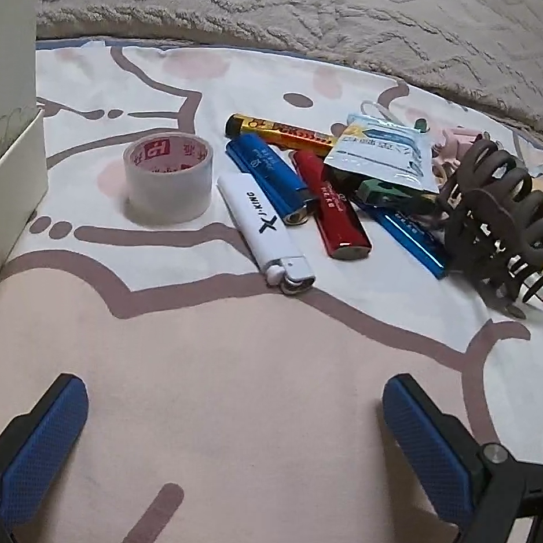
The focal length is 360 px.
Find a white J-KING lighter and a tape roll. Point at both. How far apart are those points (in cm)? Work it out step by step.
White J-KING lighter: at (285, 269), depth ≈ 14.3 cm
Tape roll: at (166, 201), depth ≈ 16.0 cm
Difference in the image plane ≈ 6.1 cm
Depth difference = 16.0 − 14.3 = 1.7 cm
Total distance = √(difference in the image plane² + depth difference²) = √(6.1² + 1.7²) = 6.3 cm
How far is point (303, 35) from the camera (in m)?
0.431
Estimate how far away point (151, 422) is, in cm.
10.3
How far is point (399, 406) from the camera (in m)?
0.095
